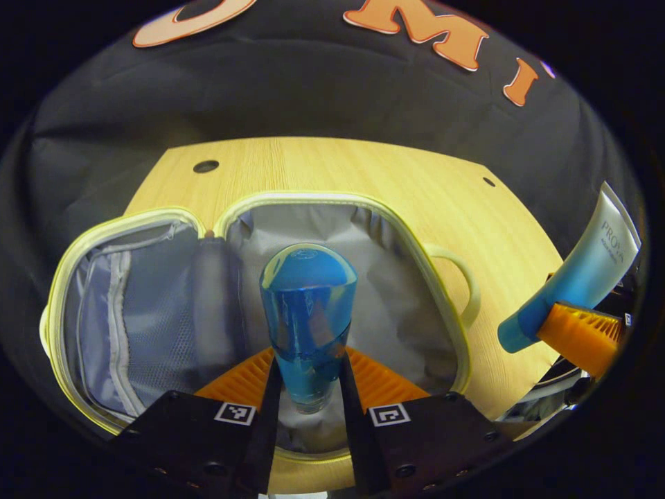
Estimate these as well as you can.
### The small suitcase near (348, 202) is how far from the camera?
0.278 m.

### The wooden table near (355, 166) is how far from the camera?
0.478 m.

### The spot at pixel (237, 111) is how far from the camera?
0.371 m.

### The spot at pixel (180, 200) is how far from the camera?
0.321 m.

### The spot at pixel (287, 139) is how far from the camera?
0.516 m.

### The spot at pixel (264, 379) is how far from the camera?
0.093 m.

